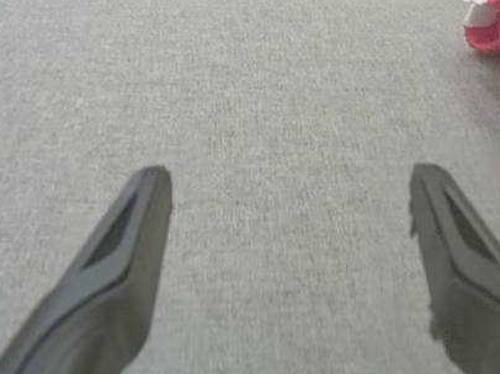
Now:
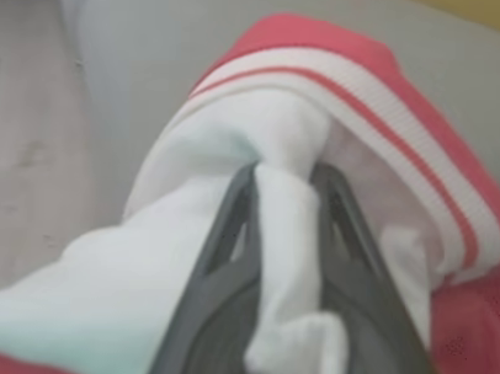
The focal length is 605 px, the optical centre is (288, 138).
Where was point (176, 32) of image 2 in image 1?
out of view
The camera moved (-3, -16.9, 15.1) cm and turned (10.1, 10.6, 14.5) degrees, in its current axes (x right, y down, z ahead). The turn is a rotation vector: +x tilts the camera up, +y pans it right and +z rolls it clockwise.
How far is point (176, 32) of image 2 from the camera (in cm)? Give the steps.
In image 1: out of view, so can't triangulate
Depth ~ 87.7 cm
